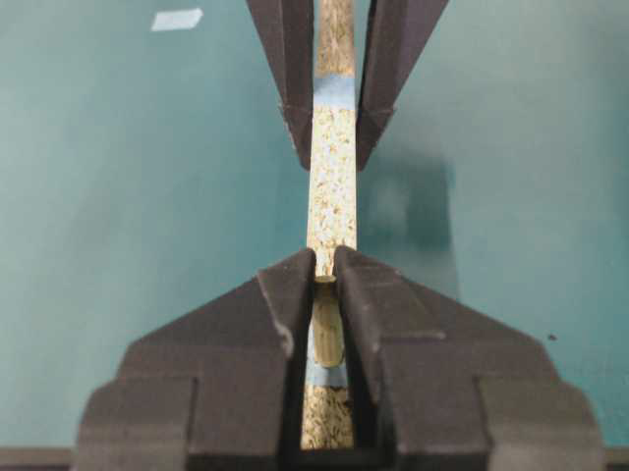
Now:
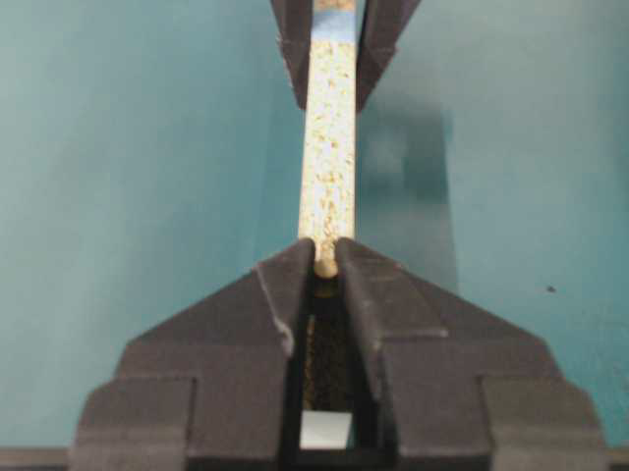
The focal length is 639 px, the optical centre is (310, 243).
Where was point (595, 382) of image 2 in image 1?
out of view
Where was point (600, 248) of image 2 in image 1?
hidden
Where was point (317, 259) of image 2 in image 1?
moved
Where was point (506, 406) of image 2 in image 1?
on the gripper
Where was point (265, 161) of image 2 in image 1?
hidden
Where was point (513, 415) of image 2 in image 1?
on the gripper
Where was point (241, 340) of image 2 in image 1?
on the gripper
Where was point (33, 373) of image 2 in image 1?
out of view
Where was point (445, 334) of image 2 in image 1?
on the gripper
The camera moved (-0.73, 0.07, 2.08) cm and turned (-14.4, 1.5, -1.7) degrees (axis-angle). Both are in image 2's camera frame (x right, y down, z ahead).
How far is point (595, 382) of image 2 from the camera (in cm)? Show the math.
Match in image 1: out of view, so can't triangulate
Depth by eye ≈ 17.2 cm
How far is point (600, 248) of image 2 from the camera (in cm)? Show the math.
Match in image 1: hidden, so can't triangulate
Depth by eye ≈ 19.2 cm
